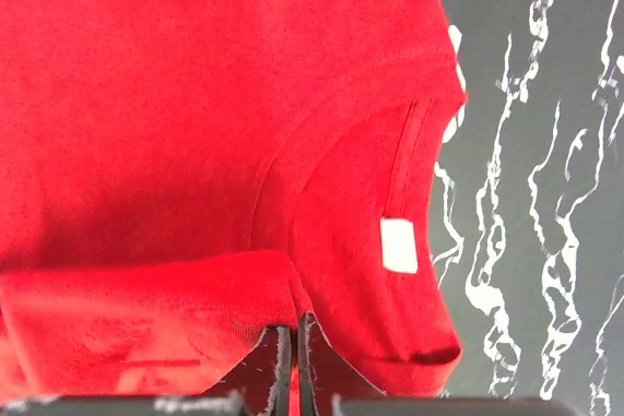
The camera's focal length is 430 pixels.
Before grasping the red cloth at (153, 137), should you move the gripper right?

No

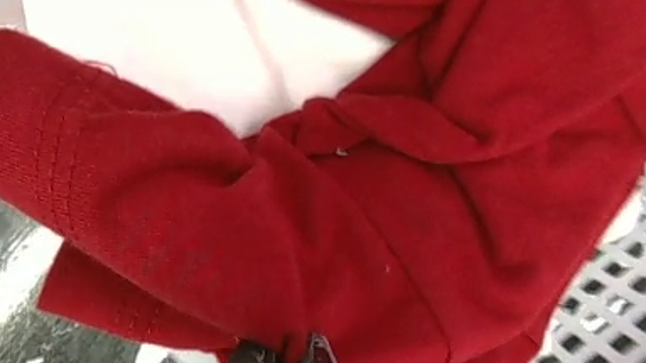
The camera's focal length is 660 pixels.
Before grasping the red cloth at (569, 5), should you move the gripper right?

Yes

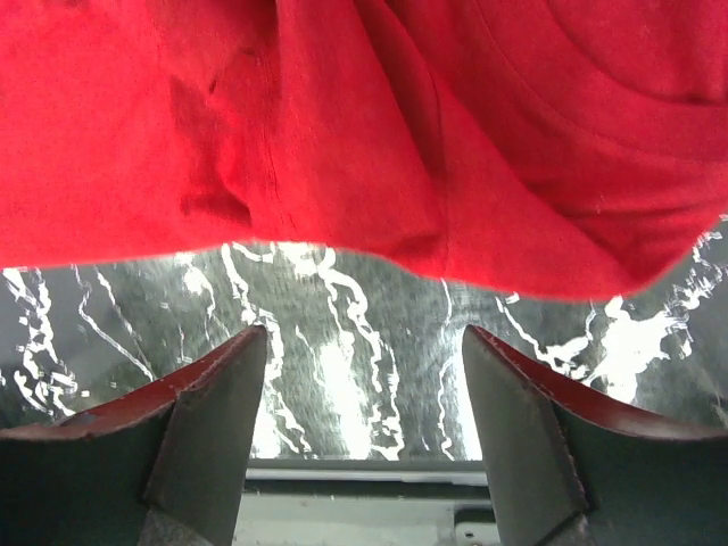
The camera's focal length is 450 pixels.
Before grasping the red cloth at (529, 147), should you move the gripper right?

Yes

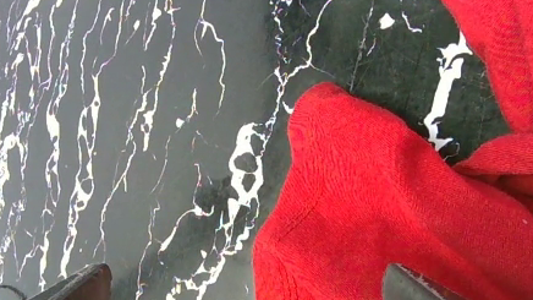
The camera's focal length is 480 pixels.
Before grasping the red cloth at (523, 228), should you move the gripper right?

Yes

